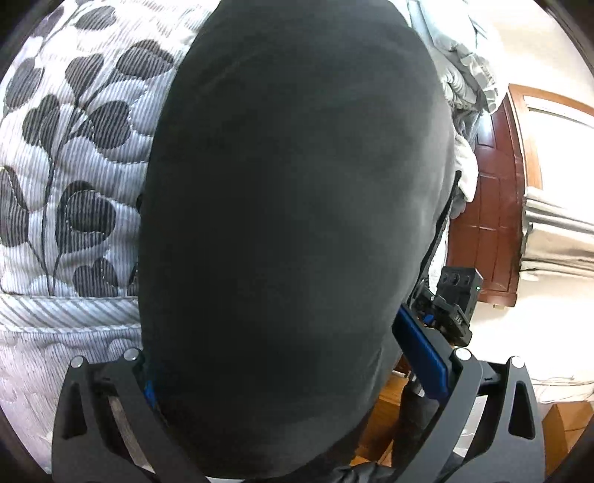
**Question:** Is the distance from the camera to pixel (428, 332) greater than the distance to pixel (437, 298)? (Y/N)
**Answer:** N

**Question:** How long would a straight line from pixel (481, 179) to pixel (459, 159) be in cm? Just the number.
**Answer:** 43.7

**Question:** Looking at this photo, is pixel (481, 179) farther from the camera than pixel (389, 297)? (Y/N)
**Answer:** Y

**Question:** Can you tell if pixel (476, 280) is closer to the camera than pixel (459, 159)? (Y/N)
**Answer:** Y

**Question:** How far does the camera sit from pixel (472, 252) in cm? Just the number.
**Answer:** 108.8

